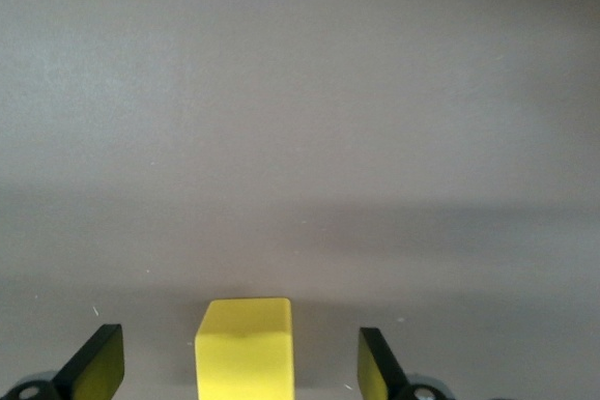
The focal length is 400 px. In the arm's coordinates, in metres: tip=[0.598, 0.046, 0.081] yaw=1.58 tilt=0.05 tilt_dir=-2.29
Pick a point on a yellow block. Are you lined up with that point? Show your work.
Yellow block: pixel (244, 342)
Where the gripper would land: (257, 275)
Offset right in the picture ≈ -0.004 m
Offset up in the picture ≈ -0.019 m
Picture right, in the arm's axes = (cos(yaw), sin(yaw)) = (cos(1.58), sin(1.58)) = (-0.009, 1.000)
Picture up, in the arm's axes = (-sin(yaw), cos(yaw)) = (-1.000, -0.009)
Move = offset right × picture right + offset up × picture up = -0.004 × (-0.009, 1.000) + (-0.019) × (-1.000, -0.009) = (0.019, -0.004) m
Target = tip + move = (0.598, 0.046) + (0.019, -0.004) = (0.617, 0.042) m
Length of the move = √(0.019² + (-0.004)²) = 0.019 m
Lined up (within 0.02 m)? 0.019 < 0.02, so yes
